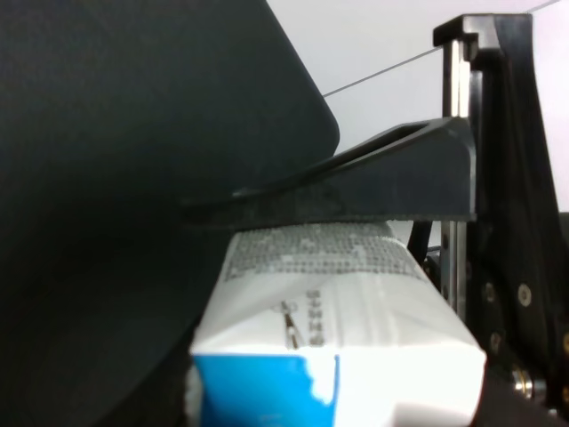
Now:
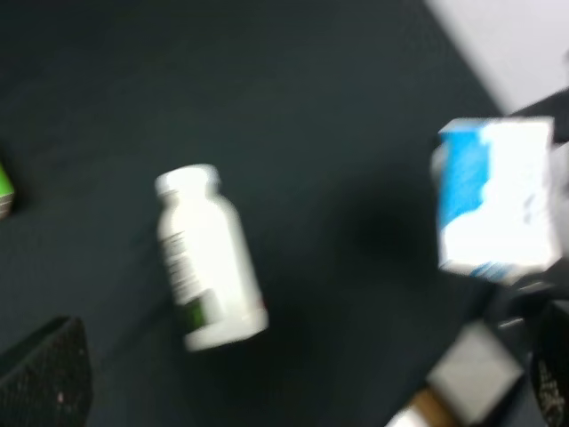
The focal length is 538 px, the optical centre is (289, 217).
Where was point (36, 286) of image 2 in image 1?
out of view
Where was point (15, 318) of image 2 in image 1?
out of view
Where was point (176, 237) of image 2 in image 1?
out of view
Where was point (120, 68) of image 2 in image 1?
out of view
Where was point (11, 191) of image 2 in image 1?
out of view
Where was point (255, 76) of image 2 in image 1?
out of view
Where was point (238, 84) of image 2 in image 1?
out of view
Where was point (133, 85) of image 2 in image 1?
out of view
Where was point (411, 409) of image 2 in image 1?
out of view
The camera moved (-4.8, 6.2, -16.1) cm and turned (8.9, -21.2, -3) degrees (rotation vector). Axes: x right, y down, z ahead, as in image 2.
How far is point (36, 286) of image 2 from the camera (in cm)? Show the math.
Match in image 1: out of view, so can't triangulate
Estimated depth ~ 39.6 cm
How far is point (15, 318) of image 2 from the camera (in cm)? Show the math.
Match in image 1: out of view, so can't triangulate
Estimated depth ~ 38.2 cm
